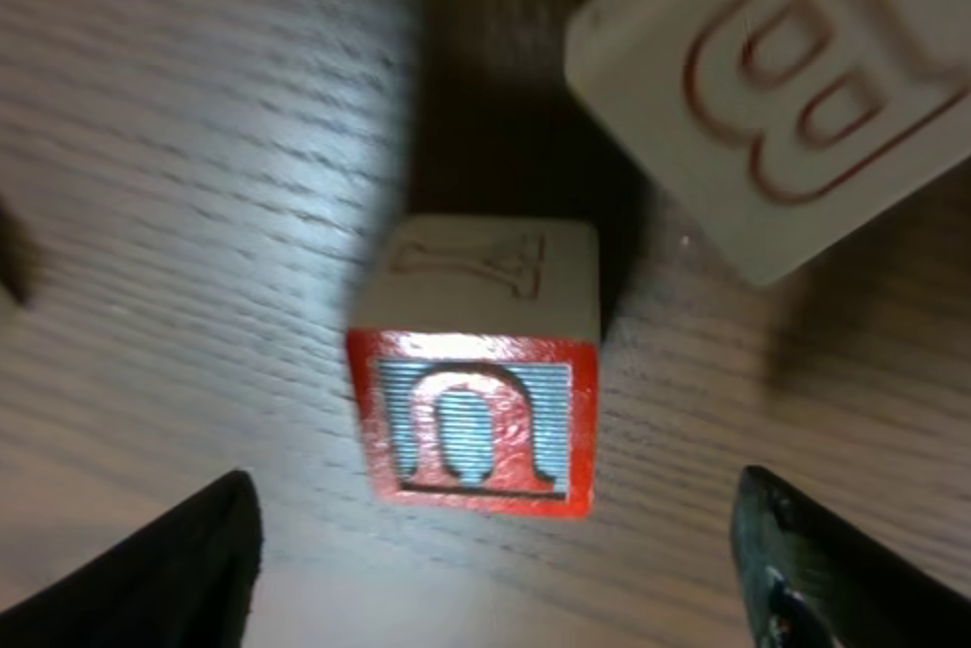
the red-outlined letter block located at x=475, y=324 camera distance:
2.9 inches
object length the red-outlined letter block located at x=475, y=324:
1.6 inches
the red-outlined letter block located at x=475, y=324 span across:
1.1 inches
